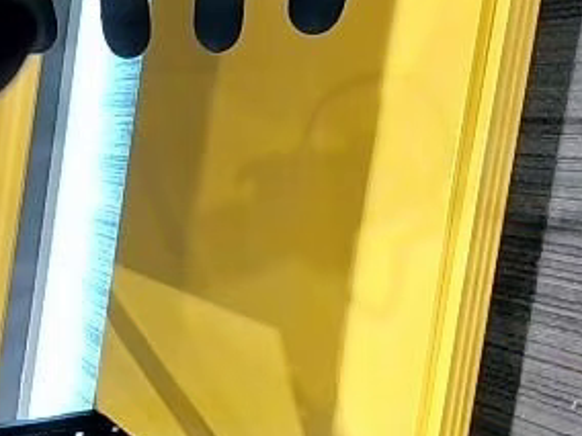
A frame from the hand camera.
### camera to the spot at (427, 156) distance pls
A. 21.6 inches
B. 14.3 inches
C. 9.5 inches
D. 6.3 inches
A.

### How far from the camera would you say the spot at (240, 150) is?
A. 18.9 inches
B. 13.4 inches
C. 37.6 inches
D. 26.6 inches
D.

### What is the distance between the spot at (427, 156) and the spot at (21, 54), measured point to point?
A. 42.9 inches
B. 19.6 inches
B.

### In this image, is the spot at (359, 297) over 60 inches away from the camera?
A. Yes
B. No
B.

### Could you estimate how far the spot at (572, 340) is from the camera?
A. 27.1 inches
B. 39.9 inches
A.

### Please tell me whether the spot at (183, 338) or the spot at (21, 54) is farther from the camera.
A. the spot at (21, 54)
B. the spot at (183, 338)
B.

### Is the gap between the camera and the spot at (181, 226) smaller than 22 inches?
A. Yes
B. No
B.

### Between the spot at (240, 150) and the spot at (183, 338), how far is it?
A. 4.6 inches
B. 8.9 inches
B.

